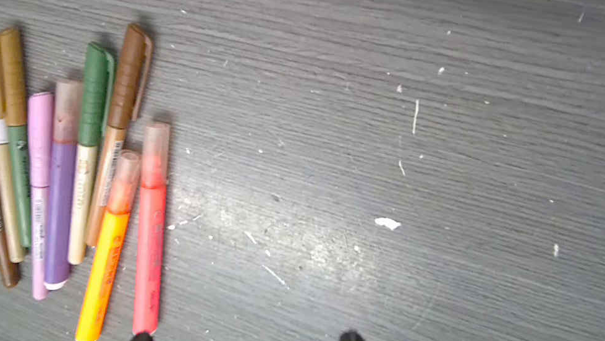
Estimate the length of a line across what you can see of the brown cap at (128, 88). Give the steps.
Actual size ~ 5.8 cm
Edge pixels: (121, 128), (141, 28)
Size in the image = sqrt((141 - 121)**2 + (128 - 28)**2) = 102 px
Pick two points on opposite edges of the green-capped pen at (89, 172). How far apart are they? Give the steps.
Actual size ~ 13.7 cm
Edge pixels: (82, 261), (101, 45)
Size in the image = sqrt((101 - 82)**2 + (261 - 45)**2) = 217 px
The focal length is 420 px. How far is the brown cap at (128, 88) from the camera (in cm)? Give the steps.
Depth = focal length * actual size / size in the image = 420 * 5.8 / 102 = 23.9 cm
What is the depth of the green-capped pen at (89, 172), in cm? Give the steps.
Depth = focal length * actual size / size in the image = 420 * 13.7 / 217 = 26.5 cm
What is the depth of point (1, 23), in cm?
27.8
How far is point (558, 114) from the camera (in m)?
0.199
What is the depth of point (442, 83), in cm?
21.1
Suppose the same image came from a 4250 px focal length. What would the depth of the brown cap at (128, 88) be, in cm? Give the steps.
Depth = focal length * actual size / size in the image = 4250 * 5.8 / 102 = 241.7 cm
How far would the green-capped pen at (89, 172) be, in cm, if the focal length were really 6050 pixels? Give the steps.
Depth = focal length * actual size / size in the image = 6050 * 13.7 / 217 = 382.0 cm
